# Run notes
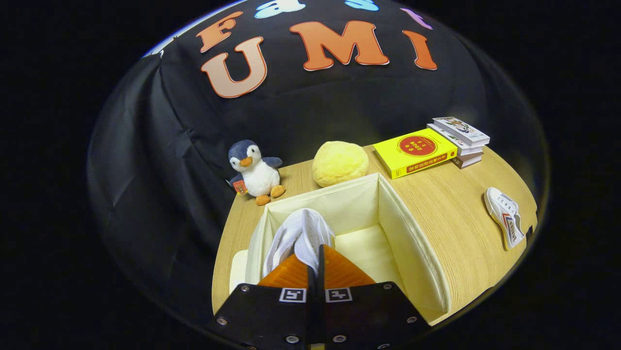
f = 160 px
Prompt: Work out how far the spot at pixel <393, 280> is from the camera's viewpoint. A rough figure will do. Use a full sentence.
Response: Measured from the camera, the spot at pixel <393, 280> is 22 centimeters away.

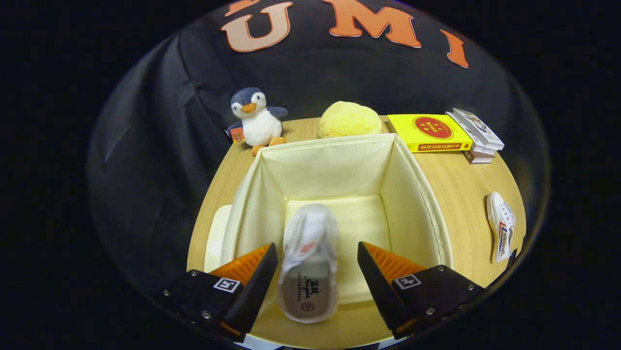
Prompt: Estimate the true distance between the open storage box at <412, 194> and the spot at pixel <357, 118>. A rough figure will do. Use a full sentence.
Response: Measured in 3D, the distance from the open storage box at <412, 194> to the spot at pixel <357, 118> is 25 centimeters.

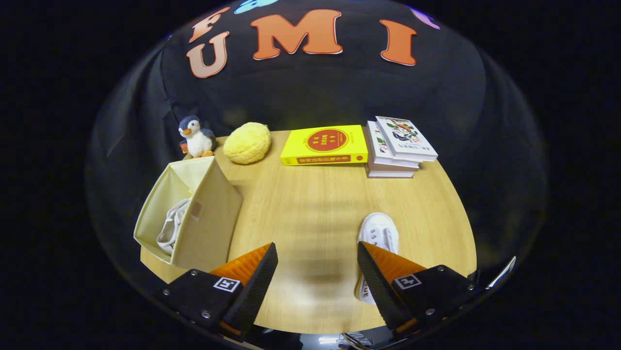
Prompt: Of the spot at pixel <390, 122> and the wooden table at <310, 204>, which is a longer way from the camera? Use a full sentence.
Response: Comparing the spot at pixel <390, 122> with the wooden table at <310, 204>, the object at greater depth is the spot at pixel <390, 122>.

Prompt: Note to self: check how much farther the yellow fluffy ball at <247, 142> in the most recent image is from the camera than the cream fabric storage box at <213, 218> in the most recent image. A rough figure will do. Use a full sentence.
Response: Relative to the camera, the yellow fluffy ball at <247, 142> in the most recent image is deeper than the cream fabric storage box at <213, 218> in the most recent image by 18 centimeters.

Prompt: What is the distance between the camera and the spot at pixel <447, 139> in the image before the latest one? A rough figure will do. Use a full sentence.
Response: The camera sees the spot at pixel <447, 139> in the image before the latest one at a depth of 33 centimeters.

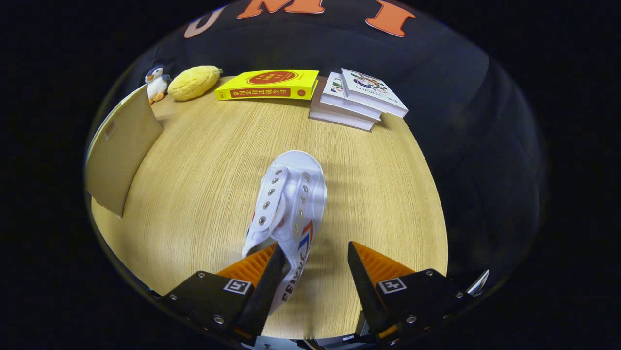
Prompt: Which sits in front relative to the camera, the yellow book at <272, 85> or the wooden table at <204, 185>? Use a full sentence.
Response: In this photo, of the yellow book at <272, 85> and the wooden table at <204, 185>, the one closer to the camera is the wooden table.

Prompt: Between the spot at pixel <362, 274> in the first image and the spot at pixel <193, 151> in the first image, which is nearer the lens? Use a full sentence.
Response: Looking at the spot at pixel <193, 151> in the first image and the spot at pixel <362, 274> in the first image, the camera sits closer to the spot at pixel <362, 274> in the first image.

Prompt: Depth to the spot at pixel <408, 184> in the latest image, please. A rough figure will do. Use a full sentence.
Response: The estimated depth of the spot at pixel <408, 184> in the latest image from the camera is 28 centimeters.

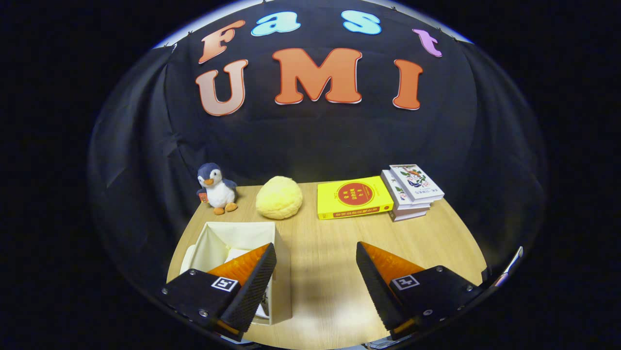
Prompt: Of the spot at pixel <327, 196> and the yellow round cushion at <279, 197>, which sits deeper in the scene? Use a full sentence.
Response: Between the spot at pixel <327, 196> and the yellow round cushion at <279, 197>, the more distant from the lens is the spot at pixel <327, 196>.

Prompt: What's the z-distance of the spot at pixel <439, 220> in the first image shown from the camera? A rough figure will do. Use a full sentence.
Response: The scene depth at the spot at pixel <439, 220> in the first image shown is 28 centimeters.

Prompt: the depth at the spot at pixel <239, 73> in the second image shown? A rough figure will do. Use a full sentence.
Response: Judging by eye, the spot at pixel <239, 73> in the second image shown is 48 centimeters from the camera.

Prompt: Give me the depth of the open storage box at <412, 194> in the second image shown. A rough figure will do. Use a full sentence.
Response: Judging by eye, the open storage box at <412, 194> in the second image shown is 16 centimeters from the camera.

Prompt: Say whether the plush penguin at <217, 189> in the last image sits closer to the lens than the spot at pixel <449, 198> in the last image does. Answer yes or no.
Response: yes

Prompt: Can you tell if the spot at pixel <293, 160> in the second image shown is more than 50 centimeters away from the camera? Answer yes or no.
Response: no

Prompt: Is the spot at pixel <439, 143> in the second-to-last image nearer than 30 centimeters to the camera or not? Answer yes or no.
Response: no

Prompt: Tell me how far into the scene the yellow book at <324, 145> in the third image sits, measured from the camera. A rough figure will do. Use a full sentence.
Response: The depth of the yellow book at <324, 145> in the third image is 47 centimeters.

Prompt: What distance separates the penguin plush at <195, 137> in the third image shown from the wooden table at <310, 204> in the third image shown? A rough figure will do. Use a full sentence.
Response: distance from the penguin plush at <195, 137> in the third image shown to the wooden table at <310, 204> in the third image shown is roughly 56 centimeters

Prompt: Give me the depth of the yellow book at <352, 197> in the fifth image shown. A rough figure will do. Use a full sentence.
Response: The camera sees the yellow book at <352, 197> in the fifth image shown at a depth of 54 centimeters.

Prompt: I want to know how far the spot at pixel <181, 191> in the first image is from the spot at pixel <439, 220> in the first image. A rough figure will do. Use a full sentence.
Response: The distance separating the spot at pixel <181, 191> in the first image and the spot at pixel <439, 220> in the first image is roughly 106 centimeters.

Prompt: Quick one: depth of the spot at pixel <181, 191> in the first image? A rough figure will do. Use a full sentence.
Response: The camera is separated from the spot at pixel <181, 191> in the first image by 62 centimeters.

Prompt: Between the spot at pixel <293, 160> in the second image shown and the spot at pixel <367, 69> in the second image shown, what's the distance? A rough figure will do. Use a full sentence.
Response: Going straight from the spot at pixel <293, 160> in the second image shown to the spot at pixel <367, 69> in the second image shown covers 53 centimeters.

